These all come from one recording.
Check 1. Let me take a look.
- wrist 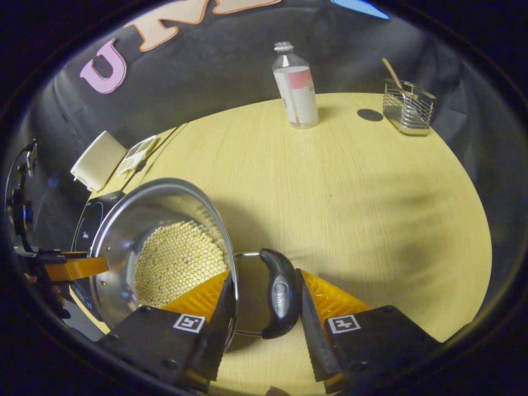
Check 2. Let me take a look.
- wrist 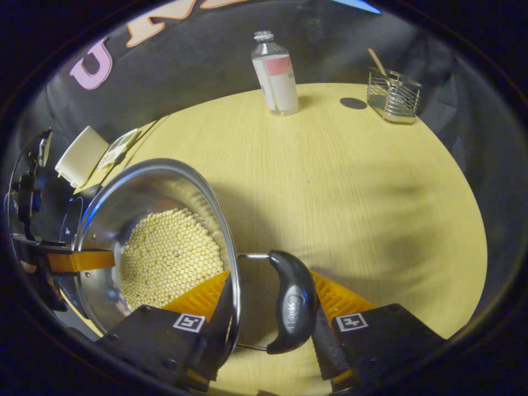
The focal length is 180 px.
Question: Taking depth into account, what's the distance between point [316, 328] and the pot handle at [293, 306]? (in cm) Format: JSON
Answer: {"value_cm": 2.3}

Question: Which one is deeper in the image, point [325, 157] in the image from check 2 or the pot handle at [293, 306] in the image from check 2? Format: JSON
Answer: {"value": "point [325, 157] in the image from check 2"}

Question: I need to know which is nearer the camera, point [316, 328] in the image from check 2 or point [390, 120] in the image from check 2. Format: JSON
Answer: {"value": "point [316, 328] in the image from check 2"}

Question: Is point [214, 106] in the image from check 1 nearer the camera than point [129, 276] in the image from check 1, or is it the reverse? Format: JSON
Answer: {"value": "point [129, 276] in the image from check 1"}

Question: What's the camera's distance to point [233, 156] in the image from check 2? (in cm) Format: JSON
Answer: {"value_cm": 26.4}

